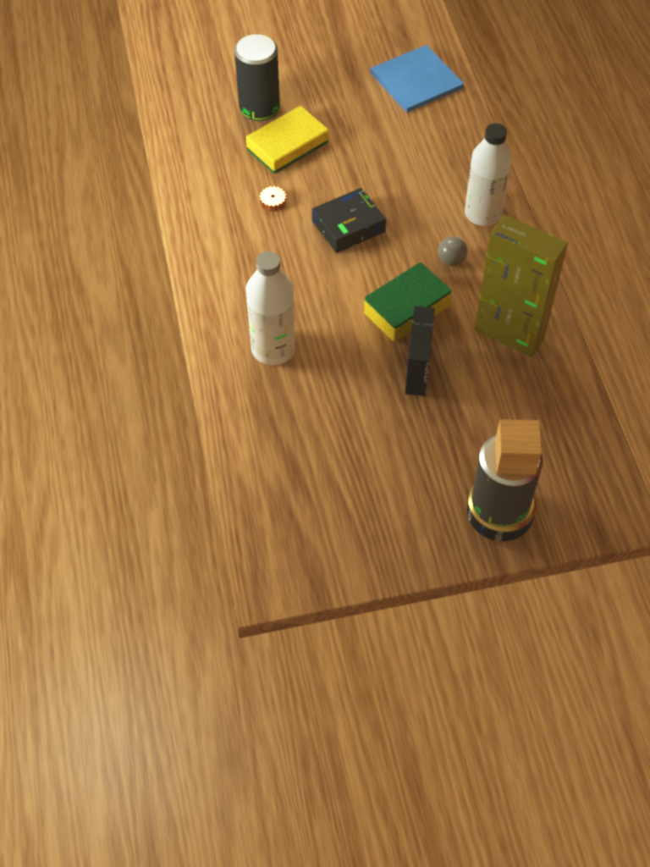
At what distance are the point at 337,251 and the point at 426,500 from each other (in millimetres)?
431

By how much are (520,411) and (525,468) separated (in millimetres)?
245

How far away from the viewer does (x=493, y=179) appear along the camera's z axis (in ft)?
5.686

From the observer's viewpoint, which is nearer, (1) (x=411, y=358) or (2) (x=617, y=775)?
(1) (x=411, y=358)

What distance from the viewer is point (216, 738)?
2.290 metres

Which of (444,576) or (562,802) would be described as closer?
(444,576)

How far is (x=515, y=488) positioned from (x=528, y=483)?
17 millimetres

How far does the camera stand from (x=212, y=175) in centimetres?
187.1

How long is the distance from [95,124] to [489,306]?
72.76 inches

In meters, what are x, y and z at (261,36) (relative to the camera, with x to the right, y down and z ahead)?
(-0.096, -0.607, 1.860)

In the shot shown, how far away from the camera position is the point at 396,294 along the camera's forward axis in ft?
5.571

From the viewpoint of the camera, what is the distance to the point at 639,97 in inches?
127.00

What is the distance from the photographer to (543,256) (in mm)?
1518

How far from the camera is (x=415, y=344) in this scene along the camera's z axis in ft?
5.231

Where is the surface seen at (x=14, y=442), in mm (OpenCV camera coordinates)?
(-675, 19, 2647)

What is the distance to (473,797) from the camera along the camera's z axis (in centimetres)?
222.9

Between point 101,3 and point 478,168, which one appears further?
point 101,3
